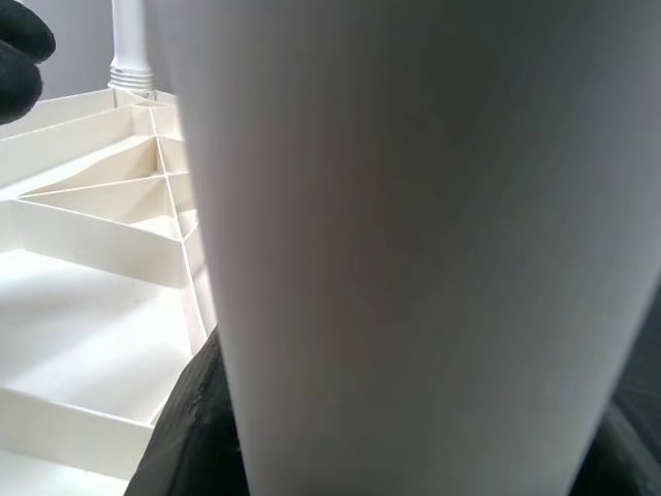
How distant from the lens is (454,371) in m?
0.052

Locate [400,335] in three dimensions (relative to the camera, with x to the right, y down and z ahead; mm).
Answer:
(8, 11, 51)

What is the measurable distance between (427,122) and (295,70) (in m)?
0.014

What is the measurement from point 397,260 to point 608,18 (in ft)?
0.099

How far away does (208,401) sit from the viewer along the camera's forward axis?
62 mm

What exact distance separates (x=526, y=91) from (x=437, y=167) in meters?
0.011

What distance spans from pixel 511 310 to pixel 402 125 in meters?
0.025

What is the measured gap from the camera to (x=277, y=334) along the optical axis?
5.6 centimetres

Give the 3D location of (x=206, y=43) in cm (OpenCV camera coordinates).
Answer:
(-1.4, -2.2, 4.6)

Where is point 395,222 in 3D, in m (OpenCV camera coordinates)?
(0.007, -0.002, 0.045)

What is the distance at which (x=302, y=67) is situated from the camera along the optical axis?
0.042 m

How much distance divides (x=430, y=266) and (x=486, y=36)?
0.077 ft

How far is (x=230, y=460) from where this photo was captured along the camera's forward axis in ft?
0.202

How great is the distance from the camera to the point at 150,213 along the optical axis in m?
0.333

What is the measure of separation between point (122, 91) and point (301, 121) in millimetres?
528

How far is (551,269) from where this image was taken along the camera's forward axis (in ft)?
0.154

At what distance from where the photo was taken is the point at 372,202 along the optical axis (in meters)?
0.045

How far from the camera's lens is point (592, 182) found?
44 mm
